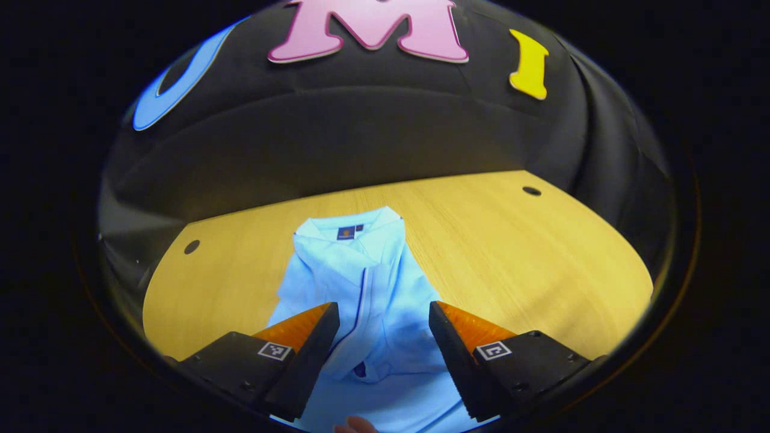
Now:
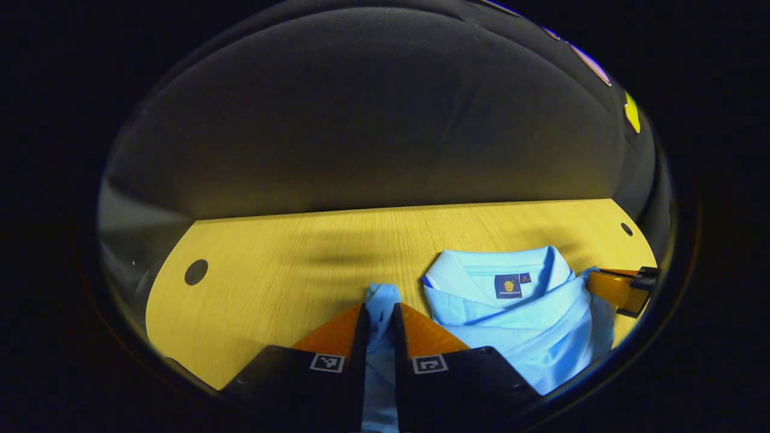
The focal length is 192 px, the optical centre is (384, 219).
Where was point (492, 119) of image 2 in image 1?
[325, 142]
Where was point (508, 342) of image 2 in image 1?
[321, 254]
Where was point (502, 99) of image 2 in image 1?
[326, 129]
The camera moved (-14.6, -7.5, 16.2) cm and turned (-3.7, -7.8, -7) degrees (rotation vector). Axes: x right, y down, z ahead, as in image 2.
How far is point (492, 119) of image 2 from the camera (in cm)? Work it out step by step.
Match in image 1: (325, 142)
Lens distortion: too large to triangulate
Depth by eye ≈ 13.9 cm
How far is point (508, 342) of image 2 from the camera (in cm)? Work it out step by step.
Match in image 1: (321, 254)
Lens distortion: too large to triangulate
Depth by eye ≈ 9.2 cm
